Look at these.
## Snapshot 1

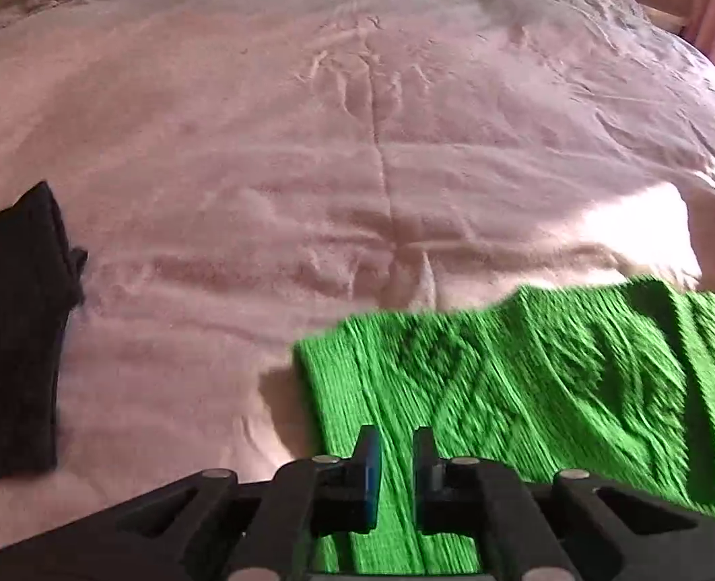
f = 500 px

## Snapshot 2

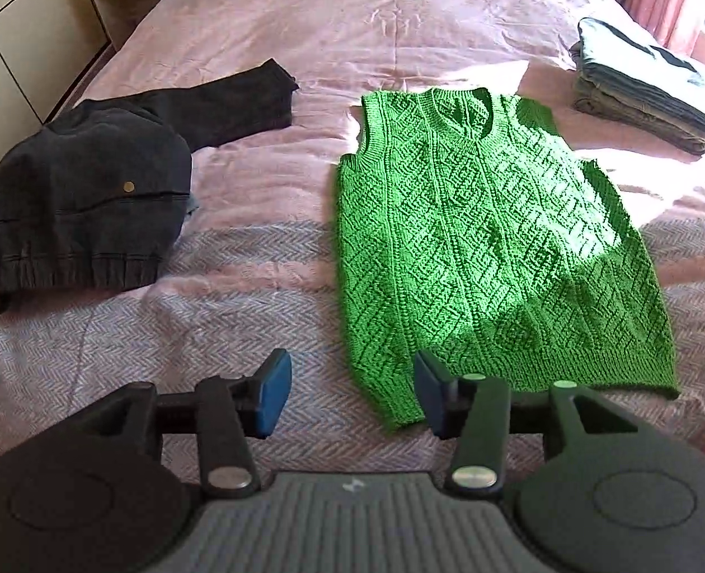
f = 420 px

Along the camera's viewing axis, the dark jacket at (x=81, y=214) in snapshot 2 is 45.4 centimetres out.
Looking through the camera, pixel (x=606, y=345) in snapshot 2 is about 38.7 centimetres away.
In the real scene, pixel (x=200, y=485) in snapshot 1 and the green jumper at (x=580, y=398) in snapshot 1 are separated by 19.8 centimetres, point to point.
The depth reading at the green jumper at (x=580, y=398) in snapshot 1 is 22.8 centimetres.
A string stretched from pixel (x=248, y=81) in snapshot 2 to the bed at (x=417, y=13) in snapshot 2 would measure 45.0 centimetres.
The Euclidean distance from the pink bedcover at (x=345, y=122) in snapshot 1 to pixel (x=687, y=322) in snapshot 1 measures 29.9 centimetres.
